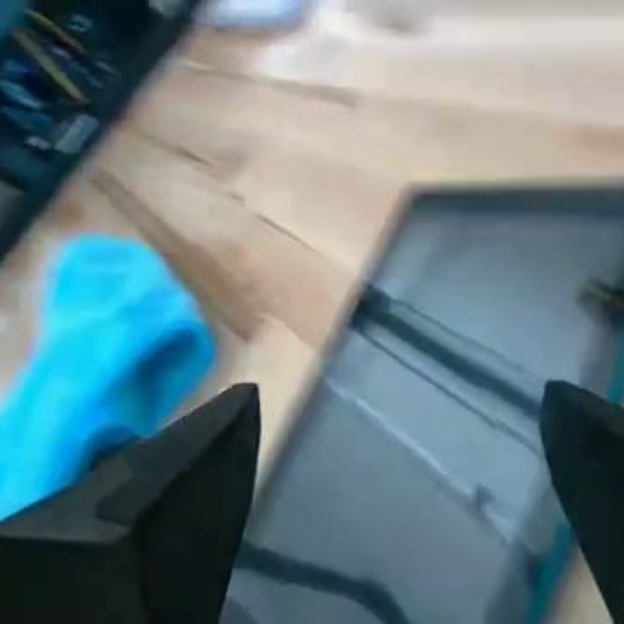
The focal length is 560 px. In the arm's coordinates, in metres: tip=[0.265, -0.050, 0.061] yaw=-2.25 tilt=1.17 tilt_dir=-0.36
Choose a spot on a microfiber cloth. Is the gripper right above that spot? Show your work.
Microfiber cloth: at (123, 352)
Where the gripper would land: (558, 526)
Offset right in the picture ≈ -0.179 m
Offset up in the picture ≈ 0.109 m
Picture right, in the arm's axes = (cos(yaw), sin(yaw)) = (cos(-2.25), sin(-2.25)) = (-0.628, -0.778)
Picture up, in the arm's axes = (-sin(yaw), cos(yaw)) = (0.778, -0.628)
Move = offset right · picture right + offset up · picture up = -0.179 · (-0.628, -0.778) + 0.109 · (0.778, -0.628) = (0.197, 0.071) m
Goal = tip + move = (0.265, -0.050) + (0.197, 0.071) = (0.462, 0.021) m
Distance to move = √(0.197² + 0.071²) = 0.209 m
Lined up (within 0.02 m)? 0.209 ≥ 0.02, so no
